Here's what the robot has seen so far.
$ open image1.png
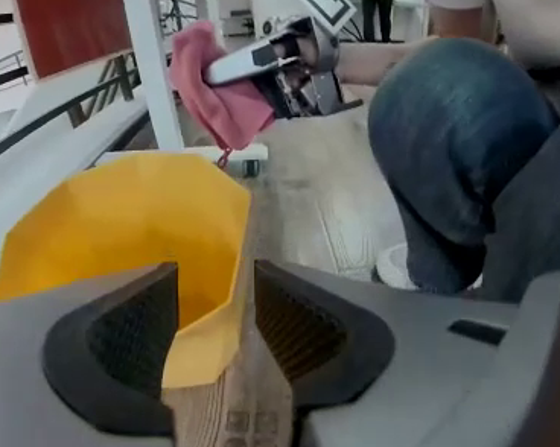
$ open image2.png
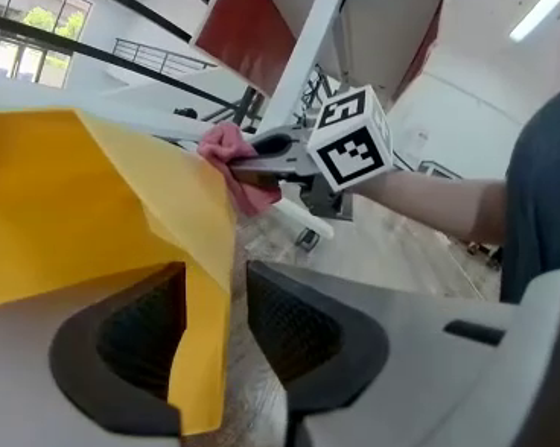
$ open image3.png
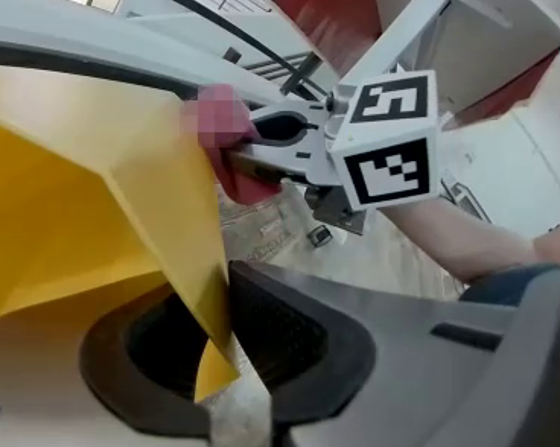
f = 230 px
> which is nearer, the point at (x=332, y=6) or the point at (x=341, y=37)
point at (x=332, y=6)
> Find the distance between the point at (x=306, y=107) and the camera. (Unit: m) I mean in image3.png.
0.212
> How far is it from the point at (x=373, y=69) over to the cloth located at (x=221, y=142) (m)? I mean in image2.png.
1.145
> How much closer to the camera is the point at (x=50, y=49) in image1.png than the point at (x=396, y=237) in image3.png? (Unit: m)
1.187
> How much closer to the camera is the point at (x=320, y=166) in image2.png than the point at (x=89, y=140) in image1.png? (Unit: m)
0.406
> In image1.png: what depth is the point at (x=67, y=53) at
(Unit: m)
0.358
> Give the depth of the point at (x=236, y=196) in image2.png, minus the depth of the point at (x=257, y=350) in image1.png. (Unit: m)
-0.049
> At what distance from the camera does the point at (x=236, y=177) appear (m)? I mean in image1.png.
0.666
